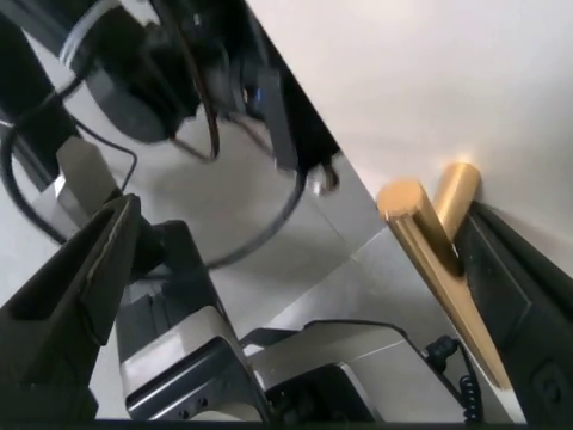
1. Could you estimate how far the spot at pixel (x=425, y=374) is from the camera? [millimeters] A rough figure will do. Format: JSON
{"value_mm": 732}
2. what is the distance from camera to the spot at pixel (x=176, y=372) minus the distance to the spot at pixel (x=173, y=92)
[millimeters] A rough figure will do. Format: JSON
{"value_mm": 193}
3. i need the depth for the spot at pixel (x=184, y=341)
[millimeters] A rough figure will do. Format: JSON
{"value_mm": 509}
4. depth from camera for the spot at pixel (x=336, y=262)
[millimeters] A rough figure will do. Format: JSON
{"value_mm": 936}
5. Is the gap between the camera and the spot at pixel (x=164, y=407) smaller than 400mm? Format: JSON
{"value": false}
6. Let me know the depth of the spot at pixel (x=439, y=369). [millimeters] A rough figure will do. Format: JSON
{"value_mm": 736}
